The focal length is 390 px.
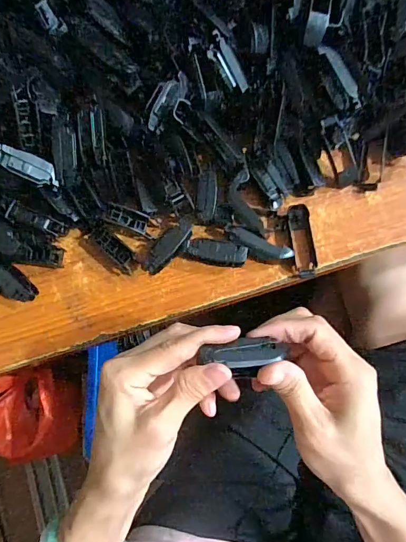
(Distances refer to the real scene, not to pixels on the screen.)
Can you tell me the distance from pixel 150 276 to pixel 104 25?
18.7 cm

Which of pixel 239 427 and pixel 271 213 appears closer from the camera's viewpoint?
pixel 271 213

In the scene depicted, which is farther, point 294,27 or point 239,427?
point 239,427

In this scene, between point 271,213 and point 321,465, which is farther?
point 271,213

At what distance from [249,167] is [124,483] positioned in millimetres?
242

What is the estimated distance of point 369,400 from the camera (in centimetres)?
23.2

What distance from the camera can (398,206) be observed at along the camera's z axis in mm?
327

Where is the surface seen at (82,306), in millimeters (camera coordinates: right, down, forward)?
(-100, 30, 317)

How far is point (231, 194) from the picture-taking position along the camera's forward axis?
32.1cm

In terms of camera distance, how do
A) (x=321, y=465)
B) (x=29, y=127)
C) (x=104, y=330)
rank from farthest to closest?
(x=104, y=330), (x=29, y=127), (x=321, y=465)

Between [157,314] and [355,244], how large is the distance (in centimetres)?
16.6

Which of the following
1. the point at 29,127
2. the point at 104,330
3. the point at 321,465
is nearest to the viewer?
the point at 321,465

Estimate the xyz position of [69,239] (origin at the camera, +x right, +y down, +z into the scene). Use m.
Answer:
(-0.114, -0.026, 0.329)

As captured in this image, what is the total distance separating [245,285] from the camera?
315 mm

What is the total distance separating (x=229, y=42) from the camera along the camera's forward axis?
0.30 meters

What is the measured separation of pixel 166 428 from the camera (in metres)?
0.22

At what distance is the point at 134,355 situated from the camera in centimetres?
23.6

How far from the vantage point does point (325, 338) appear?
237mm

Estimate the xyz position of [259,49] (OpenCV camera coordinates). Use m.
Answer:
(0.039, -0.160, 0.300)

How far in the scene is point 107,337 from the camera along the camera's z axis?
311 mm

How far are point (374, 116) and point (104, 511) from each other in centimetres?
32.5

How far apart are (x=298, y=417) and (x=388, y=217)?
0.18 m

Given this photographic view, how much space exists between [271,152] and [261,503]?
34.7 centimetres
